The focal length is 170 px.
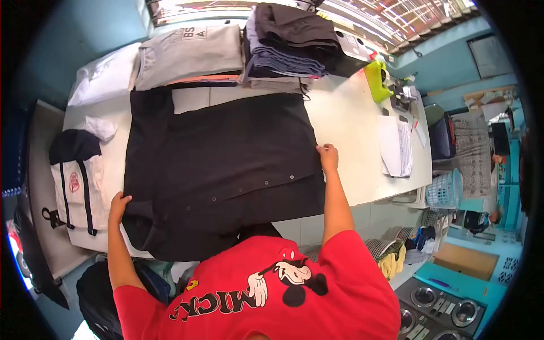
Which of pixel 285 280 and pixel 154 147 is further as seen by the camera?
pixel 154 147

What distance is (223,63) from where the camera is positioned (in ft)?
1.33

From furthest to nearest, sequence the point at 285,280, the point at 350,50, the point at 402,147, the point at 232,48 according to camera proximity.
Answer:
the point at 402,147 > the point at 350,50 > the point at 232,48 > the point at 285,280

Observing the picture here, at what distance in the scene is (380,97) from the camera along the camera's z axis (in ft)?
2.06

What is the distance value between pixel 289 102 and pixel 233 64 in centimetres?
23.5

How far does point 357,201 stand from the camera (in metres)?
0.64

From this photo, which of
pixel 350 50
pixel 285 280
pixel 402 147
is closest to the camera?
pixel 285 280

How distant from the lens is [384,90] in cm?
61.1

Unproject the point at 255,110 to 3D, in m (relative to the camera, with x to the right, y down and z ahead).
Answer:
(-0.038, -0.199, 0.541)

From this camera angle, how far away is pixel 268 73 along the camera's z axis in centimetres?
44.1

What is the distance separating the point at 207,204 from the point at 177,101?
34.4cm

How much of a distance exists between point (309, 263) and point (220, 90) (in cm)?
54.9

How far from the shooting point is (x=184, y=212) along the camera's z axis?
0.47 metres

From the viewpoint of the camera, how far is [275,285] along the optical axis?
0.23 metres

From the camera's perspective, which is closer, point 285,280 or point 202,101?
point 285,280

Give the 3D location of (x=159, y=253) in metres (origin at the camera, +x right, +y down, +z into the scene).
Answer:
(-0.345, 0.264, 0.432)

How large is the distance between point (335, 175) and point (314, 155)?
0.14 metres

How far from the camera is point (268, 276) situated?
0.25m

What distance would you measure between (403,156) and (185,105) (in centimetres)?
101.0

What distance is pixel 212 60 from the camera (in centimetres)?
38.6

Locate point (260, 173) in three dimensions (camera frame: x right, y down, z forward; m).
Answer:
(-0.020, 0.006, 0.546)

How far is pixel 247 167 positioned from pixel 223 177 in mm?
83
